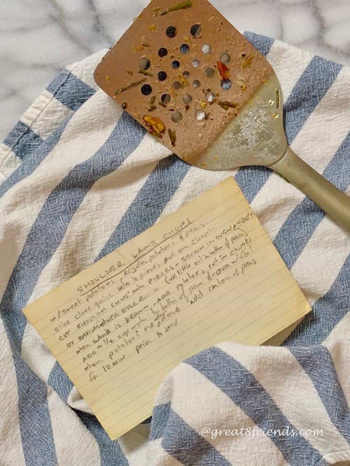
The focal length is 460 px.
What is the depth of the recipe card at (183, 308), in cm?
39.4
